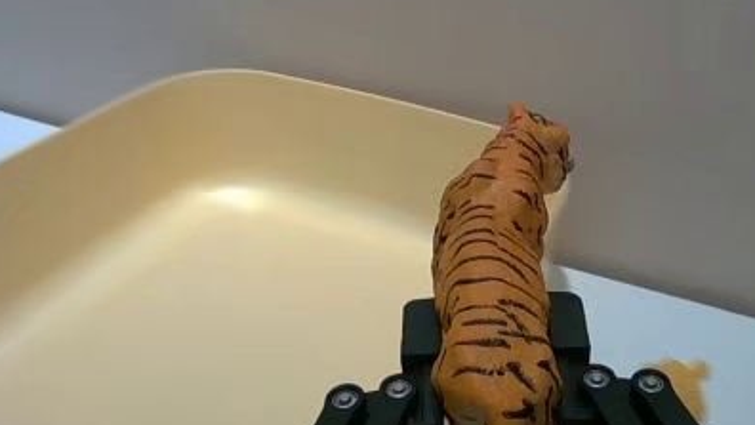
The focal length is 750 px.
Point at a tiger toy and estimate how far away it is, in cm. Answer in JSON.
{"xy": [500, 279], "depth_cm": 15.7}
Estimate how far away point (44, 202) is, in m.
0.365
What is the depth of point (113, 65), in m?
0.496
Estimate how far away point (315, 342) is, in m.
0.364
